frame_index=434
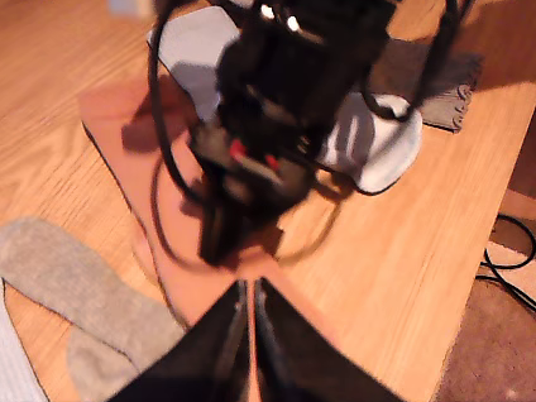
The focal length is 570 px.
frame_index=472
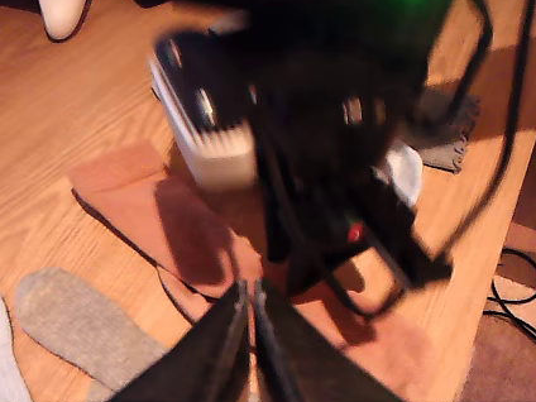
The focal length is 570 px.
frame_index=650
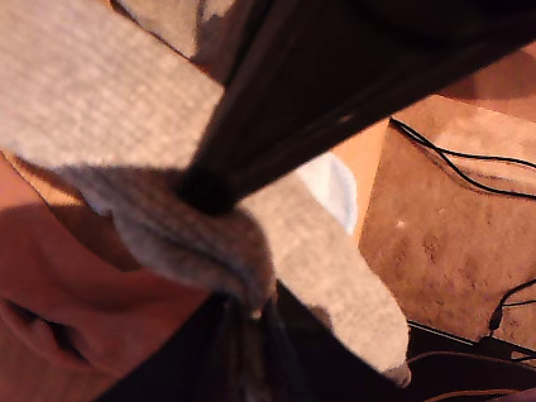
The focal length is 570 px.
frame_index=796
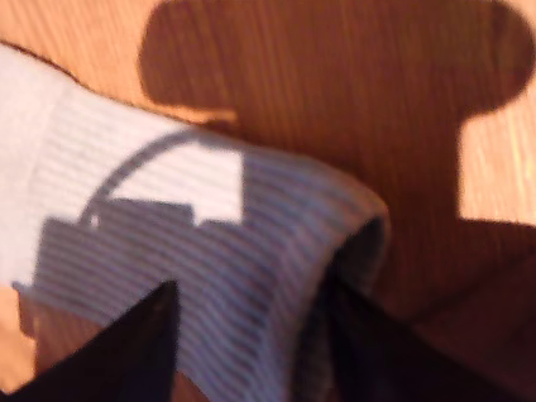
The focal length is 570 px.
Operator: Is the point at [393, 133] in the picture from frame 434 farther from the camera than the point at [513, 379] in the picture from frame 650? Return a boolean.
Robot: false
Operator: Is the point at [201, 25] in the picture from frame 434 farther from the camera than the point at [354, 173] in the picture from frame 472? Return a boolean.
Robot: true
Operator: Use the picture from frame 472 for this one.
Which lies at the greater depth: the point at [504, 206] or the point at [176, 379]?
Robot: the point at [504, 206]
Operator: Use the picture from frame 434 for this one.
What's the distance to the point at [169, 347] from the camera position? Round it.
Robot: 31 centimeters
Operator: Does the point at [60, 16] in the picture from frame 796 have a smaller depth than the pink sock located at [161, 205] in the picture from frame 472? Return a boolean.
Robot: true
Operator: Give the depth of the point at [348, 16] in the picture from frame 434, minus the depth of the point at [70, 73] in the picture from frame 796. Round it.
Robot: 7 centimeters
